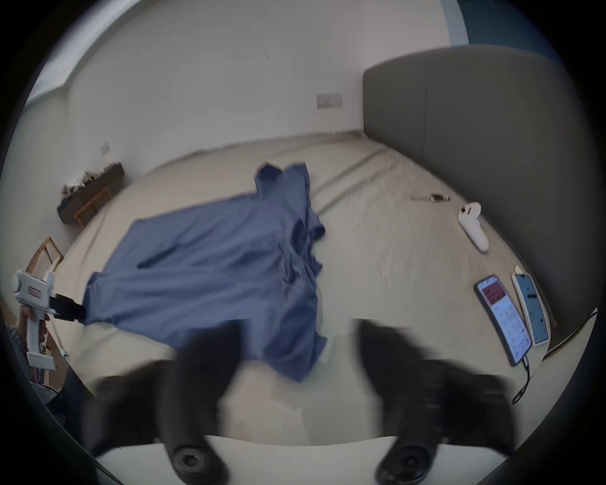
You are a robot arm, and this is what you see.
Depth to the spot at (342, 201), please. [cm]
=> About 39.5cm.
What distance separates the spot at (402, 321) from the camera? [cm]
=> About 18.7cm.
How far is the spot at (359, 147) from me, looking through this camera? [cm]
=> About 79.0cm.
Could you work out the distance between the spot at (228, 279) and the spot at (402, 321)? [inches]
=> About 9.7in.
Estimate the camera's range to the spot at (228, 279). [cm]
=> About 25.1cm.
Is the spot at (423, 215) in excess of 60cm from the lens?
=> No.
